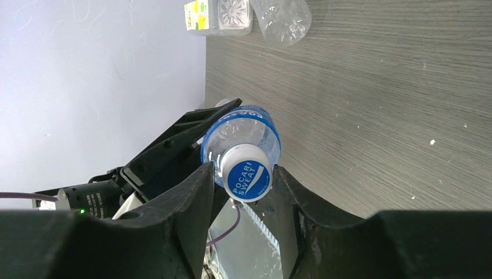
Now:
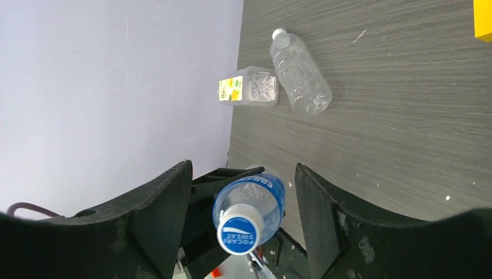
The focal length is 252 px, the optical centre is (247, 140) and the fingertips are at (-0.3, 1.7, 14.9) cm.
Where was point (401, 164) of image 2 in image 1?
[386, 104]
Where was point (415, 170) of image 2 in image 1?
[400, 110]
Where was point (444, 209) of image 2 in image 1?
[427, 154]
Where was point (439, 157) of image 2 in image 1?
[430, 95]
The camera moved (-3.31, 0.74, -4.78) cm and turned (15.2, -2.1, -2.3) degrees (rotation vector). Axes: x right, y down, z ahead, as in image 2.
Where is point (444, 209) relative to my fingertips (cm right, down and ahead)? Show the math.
In image 1: (427, 154)
Lens distortion: small
Corrected for the turn = (427, 154) rotated by (-15.2, 2.1, 2.3) degrees = (450, 233)
Disparity in y = 233 − 209 = 24 px
Pixels from centre = 233 − 140 = 93 px
Depth = (focal length × move down − pixels from centre × move ahead) ÷ disparity = (252 × 0.74 − 93 × (-4.78)) ÷ 24 = (186.48 − (-444.54)) ÷ 24 = 631.02 ÷ 24 = 26.3 cm
Right of the camera ≈ 20.9 cm
Down from the camera ≈ 7.3 cm
Offset = (right, down, depth) − fingertips = (20.9, 7.3, 26.3) − (-0.3, 1.7, 14.9) = (21.2, 5.6, 11.4) cm
Would closing now pinch that exact spot? no
